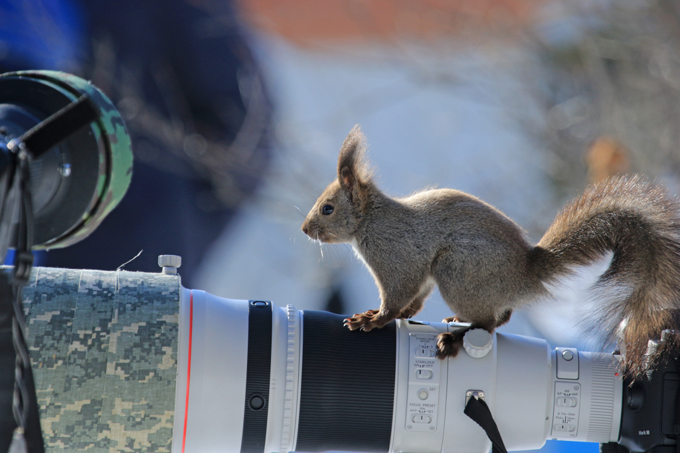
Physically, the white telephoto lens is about 370 millimetres in length.
